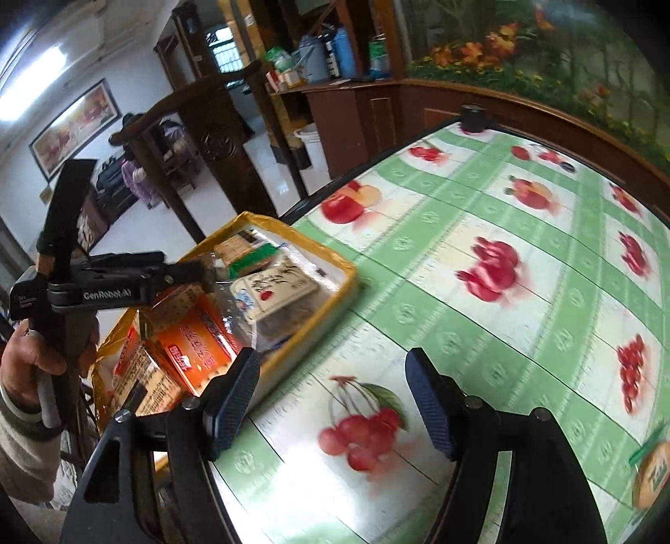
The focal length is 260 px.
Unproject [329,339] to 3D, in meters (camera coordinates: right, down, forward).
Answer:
(-0.002, 0.050, 0.225)

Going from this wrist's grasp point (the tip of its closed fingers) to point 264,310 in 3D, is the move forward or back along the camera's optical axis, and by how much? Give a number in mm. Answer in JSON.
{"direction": "forward", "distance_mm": 53}

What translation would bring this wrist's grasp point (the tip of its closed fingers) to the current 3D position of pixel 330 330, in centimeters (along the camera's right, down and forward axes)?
(-0.2, 0.6, 10.1)

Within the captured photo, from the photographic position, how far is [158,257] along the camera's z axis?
233mm

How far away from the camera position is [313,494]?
14.4 centimetres

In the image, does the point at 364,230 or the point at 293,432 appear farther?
the point at 364,230

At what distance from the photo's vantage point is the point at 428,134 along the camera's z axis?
438 mm

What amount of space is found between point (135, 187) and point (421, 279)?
3367mm

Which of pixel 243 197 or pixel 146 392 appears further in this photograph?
pixel 243 197

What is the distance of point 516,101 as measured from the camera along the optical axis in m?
0.656

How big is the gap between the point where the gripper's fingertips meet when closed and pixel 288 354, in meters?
0.066

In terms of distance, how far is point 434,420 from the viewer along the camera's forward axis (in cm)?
7.8

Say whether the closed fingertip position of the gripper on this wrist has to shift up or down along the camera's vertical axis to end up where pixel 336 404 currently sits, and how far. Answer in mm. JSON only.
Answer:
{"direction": "down", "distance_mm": 59}

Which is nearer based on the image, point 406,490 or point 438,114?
point 406,490

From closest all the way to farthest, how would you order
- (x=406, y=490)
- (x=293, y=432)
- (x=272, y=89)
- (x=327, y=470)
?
(x=406, y=490) < (x=327, y=470) < (x=293, y=432) < (x=272, y=89)

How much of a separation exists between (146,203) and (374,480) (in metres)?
3.617

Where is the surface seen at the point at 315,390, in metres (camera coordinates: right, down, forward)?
(-0.013, 0.088, 0.198)

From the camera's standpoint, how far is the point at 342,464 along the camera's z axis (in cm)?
15.6

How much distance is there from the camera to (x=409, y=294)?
0.235m

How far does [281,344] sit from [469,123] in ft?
1.848

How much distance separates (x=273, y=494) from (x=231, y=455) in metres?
0.051

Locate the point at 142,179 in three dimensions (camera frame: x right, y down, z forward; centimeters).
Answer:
(-206.0, -112.8, 207.8)

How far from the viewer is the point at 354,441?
166 millimetres

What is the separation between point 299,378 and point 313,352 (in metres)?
0.027

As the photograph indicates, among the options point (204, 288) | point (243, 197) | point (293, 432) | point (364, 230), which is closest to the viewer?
point (293, 432)

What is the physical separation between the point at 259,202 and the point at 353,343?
58.4 centimetres

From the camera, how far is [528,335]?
17.6 cm
